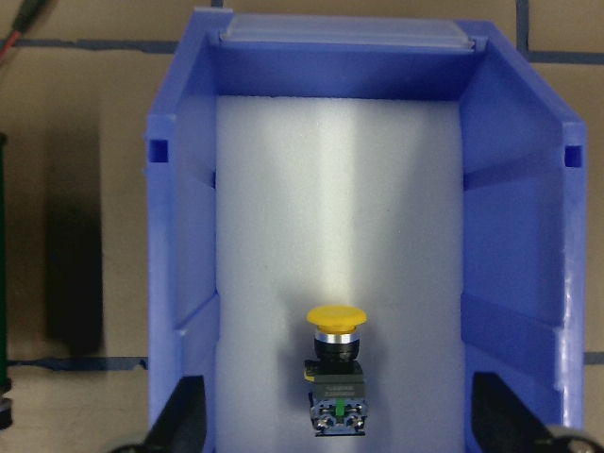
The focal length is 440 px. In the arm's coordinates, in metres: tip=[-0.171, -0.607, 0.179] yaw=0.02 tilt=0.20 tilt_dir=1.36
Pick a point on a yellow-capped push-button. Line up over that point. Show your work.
Yellow-capped push-button: at (336, 320)
Spot straight below the gripper: (315, 332)
Gap right in the image ≈ 0.013 m
Gap up in the image ≈ 0.008 m
Image right, in the arm's axes = (cos(yaw), sin(yaw)) = (cos(0.02), sin(0.02)) = (1.000, 0.020)
Image up, in the arm's axes = (-sin(yaw), cos(yaw)) = (-0.020, 1.000)
Move = gap right × image right + gap up × image up = 0.013 × (1.000, 0.020) + 0.008 × (-0.020, 1.000) = (0.013, 0.008) m
Goal = tip + move = (-0.171, -0.607) + (0.013, 0.008) = (-0.158, -0.599) m
Length of the move = √(0.013² + 0.008²) = 0.015 m
Lined up already (within 0.02 m)? 0.015 < 0.02, so yes
